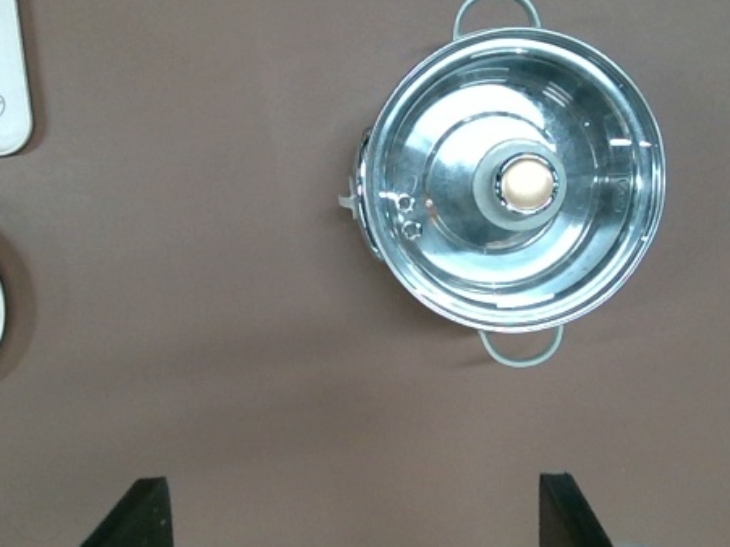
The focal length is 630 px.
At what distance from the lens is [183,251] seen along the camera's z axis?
2.135 feet

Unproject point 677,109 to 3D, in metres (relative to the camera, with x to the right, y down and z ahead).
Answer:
(0.313, -0.165, 0.605)

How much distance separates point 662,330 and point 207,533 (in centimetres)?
53.0

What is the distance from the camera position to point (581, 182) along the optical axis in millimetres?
548

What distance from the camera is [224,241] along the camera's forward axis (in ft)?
2.123

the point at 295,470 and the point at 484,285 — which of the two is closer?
the point at 484,285

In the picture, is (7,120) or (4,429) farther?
(4,429)

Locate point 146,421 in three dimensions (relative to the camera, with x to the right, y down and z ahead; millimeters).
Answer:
(-230, 156, 677)

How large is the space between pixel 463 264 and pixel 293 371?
21.3cm

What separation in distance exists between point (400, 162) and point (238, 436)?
340mm

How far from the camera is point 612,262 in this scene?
0.516m

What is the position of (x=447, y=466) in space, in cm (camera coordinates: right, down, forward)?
(8.9, 20.6, 66.7)

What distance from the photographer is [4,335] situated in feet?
2.199

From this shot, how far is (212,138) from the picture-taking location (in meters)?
0.633

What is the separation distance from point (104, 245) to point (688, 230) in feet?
1.962

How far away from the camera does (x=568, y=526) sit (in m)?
0.121

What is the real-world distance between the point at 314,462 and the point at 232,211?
27.8 cm

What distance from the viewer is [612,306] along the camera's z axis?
634 millimetres

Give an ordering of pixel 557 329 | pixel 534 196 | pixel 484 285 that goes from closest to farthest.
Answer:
1. pixel 534 196
2. pixel 484 285
3. pixel 557 329

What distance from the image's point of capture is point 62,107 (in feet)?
2.087

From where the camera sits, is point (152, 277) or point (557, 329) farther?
point (152, 277)

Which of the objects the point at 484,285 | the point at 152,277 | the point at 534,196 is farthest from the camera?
the point at 152,277

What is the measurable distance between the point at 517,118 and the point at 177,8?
1.146 feet
